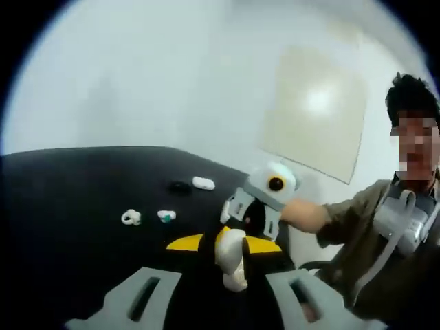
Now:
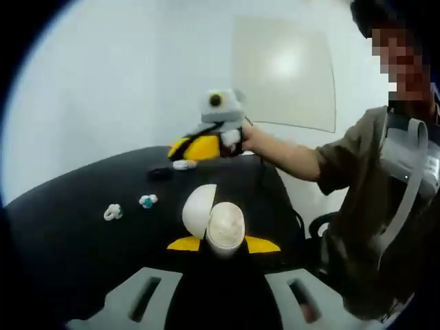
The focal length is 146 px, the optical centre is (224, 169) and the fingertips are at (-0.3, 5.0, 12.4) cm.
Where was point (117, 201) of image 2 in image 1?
[137, 208]
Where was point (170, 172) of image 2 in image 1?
[189, 187]
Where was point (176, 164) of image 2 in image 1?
[195, 181]
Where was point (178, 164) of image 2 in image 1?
[197, 181]
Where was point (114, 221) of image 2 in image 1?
[131, 226]
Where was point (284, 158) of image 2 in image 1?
[296, 217]
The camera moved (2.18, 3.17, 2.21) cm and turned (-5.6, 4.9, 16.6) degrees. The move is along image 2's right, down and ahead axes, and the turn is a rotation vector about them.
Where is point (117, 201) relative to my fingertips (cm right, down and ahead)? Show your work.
Same point in image 1: (137, 208)
Lens distortion: too large to triangulate
Estimated depth ≈ 17.8 cm
Right of the camera ≈ -16.8 cm
Down from the camera ≈ 5.1 cm
From the fingertips = (right, down, depth) - fingertips = (-16.8, 5.1, 17.8) - (-0.3, 5.0, 12.4) = (-16.5, 0.1, 5.4) cm
Between the fingers? no
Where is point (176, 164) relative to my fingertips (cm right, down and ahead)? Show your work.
Same point in image 1: (195, 181)
Lens distortion: too large to triangulate
Estimated depth ≈ 34.4 cm
Right of the camera ≈ -11.8 cm
Down from the camera ≈ -1.1 cm
From the fingertips = (right, down, depth) - fingertips = (-11.8, -1.1, 34.4) - (-0.3, 5.0, 12.4) = (-11.5, -6.1, 22.0) cm
Between the fingers? no
